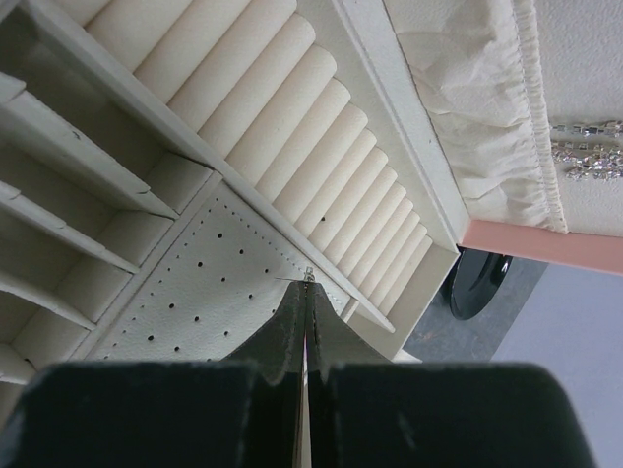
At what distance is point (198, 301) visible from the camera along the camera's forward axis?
5.28 inches

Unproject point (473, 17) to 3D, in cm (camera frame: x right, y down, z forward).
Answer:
(5.3, -7.1, 12.5)

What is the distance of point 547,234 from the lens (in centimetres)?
21.7

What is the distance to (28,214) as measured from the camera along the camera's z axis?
96mm

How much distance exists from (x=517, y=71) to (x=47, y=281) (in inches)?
7.09

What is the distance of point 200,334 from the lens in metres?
0.14

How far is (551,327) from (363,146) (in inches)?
26.34

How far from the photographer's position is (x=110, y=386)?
33 mm

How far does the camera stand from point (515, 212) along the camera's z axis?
0.21m

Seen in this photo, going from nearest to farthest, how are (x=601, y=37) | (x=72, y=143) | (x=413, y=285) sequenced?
(x=72, y=143) → (x=601, y=37) → (x=413, y=285)

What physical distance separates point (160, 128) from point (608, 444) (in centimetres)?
73.3

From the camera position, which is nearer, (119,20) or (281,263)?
(119,20)

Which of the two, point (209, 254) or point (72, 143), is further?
point (209, 254)

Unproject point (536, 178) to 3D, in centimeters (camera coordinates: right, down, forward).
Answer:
(10.7, -2.6, 18.2)

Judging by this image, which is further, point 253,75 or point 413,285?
point 413,285

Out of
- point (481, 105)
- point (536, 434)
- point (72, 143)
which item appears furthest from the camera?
point (481, 105)

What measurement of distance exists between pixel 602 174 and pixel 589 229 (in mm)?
52

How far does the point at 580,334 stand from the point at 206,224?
2.417ft

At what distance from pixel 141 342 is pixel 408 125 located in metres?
0.14

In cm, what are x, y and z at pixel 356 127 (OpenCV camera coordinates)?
(2.0, -4.6, 16.6)

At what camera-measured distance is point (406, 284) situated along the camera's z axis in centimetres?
24.2

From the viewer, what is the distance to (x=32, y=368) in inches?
4.43

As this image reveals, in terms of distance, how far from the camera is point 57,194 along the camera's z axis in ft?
0.41
